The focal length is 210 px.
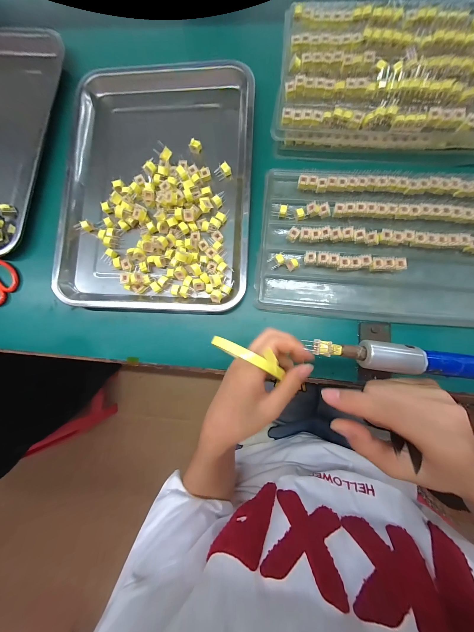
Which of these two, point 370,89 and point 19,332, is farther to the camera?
point 19,332

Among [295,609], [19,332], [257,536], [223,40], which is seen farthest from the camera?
[223,40]

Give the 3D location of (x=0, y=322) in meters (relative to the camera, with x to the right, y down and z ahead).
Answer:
(-0.389, 0.011, 0.346)

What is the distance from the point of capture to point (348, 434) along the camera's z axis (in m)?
0.170

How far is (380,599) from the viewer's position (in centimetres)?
18.2

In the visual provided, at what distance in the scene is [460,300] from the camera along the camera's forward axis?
284 millimetres

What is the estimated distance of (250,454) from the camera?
1.348 ft

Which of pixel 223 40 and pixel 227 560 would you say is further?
pixel 223 40

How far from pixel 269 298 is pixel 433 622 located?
318mm

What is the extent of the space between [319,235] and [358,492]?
347mm

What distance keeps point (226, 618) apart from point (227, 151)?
54.5 cm

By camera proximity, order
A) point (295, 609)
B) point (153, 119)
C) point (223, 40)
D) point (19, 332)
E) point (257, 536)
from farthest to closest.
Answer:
point (223, 40) → point (153, 119) → point (19, 332) → point (257, 536) → point (295, 609)

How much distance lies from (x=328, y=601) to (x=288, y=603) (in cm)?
3.6

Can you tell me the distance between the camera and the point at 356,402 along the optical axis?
16.0 cm

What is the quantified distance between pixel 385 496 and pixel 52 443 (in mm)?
1024

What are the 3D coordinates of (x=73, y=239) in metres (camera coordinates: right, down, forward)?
(-0.258, -0.122, 0.333)

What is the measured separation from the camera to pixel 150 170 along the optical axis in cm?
32.1

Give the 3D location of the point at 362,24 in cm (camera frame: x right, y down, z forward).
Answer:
(17.5, -40.6, 29.2)

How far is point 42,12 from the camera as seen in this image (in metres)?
0.444

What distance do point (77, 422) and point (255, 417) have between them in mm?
956

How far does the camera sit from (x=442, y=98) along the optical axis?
0.902ft

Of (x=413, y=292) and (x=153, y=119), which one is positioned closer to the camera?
(x=413, y=292)

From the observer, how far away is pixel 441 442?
14.1cm
